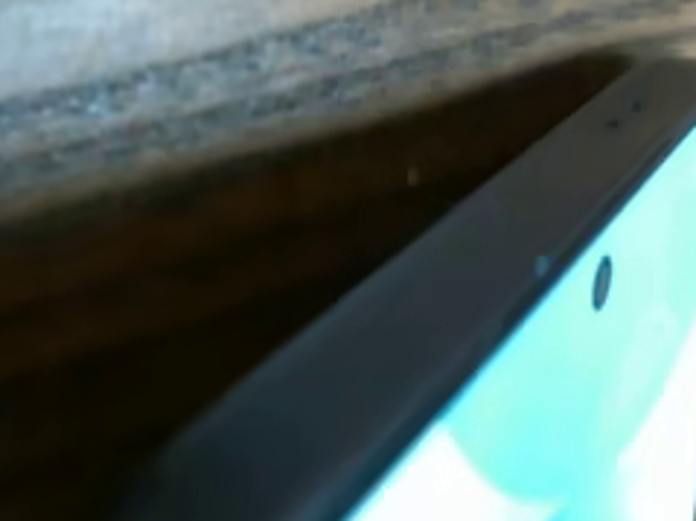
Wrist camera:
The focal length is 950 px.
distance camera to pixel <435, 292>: 64 millimeters
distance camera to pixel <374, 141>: 75 millimeters
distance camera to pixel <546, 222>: 68 millimeters
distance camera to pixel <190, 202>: 70 millimeters
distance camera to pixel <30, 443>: 71 millimeters
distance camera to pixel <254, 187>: 72 millimeters
